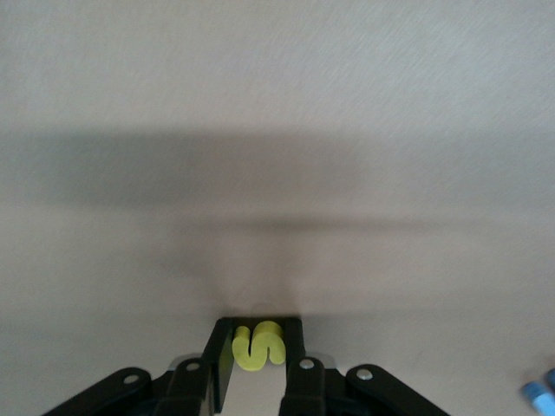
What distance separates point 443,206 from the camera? It's about 137mm away.
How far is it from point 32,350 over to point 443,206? It comes to 198mm.
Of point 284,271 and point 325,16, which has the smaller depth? Point 325,16 is closest.
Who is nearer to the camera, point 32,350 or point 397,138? The closer one is point 397,138.
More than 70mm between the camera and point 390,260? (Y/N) Y
